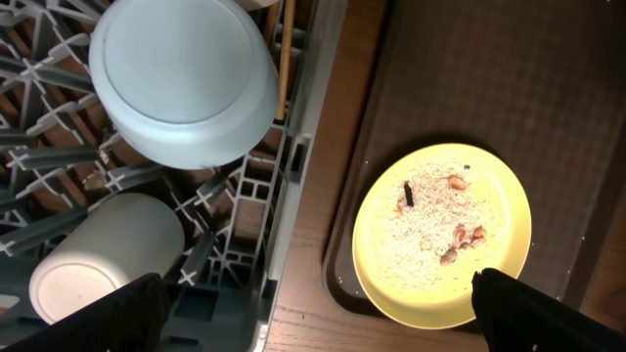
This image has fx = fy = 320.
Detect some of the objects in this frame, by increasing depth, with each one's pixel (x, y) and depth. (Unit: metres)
white mug: [188, 84]; 0.177 m
white mug: [130, 237]; 0.209 m
gray dish rack: [62, 156]; 0.219 m
wooden chopstick: [288, 24]; 0.254 m
wooden chopstick: [268, 26]; 0.266 m
dark brown tray: [539, 86]; 0.320 m
yellow plate: [448, 306]; 0.333 m

